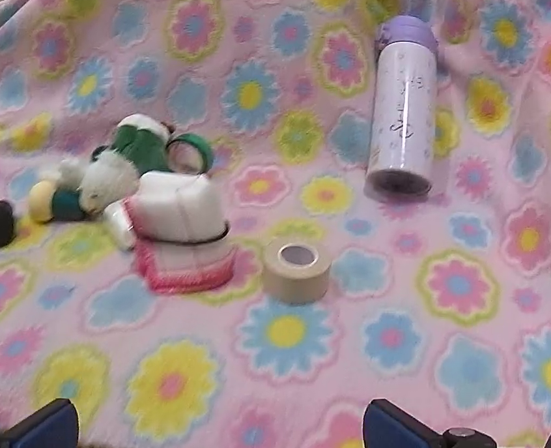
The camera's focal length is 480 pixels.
**Question:** What's the camera's distance to the spot at <187, 130>? Roughly is fine. Use a full sentence.
**Answer:** The camera's distance to the spot at <187, 130> comes out to 0.52 m.

**Question:** If I drew a straight line from the spot at <187, 130> to the spot at <540, 308>, how long would it be? Roughly is fine. Answer in a sentence.
**Answer:** The real-world distance between the spot at <187, 130> and the spot at <540, 308> is approximately 0.38 m.

**Question:** Let me check the distance from the spot at <520, 327> to the spot at <273, 256>. Roughly is fine. Answer in a sentence.
**Answer:** Taking depth into account, the spot at <520, 327> and the spot at <273, 256> are 0.19 m apart.

**Question:** Based on this photo, what's the distance between the spot at <501, 306> and the spot at <535, 132>? Roughly is fine. Answer in a sentence.
**Answer:** The segment joining the spot at <501, 306> and the spot at <535, 132> has a length of 0.17 m.

**Question:** i need the depth for the spot at <520, 327>
Roughly is fine. Answer in a sentence.
**Answer:** From where the picture was taken, the spot at <520, 327> is about 0.31 m away.

